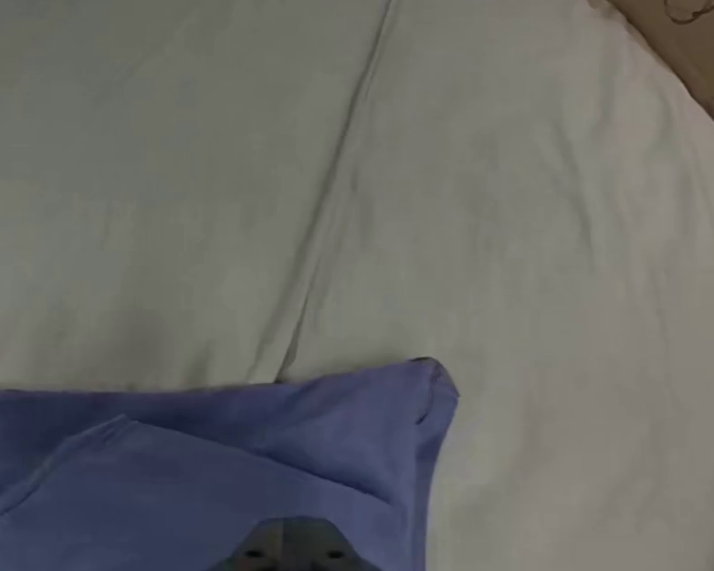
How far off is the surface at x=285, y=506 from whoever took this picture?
18.3cm
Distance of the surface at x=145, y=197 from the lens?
32.2cm
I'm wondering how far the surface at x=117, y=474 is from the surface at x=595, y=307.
27.3cm
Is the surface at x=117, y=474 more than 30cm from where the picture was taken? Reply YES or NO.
NO
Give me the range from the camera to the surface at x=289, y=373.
25.1cm
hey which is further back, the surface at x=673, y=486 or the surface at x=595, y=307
the surface at x=595, y=307
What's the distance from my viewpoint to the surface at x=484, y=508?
21.8cm
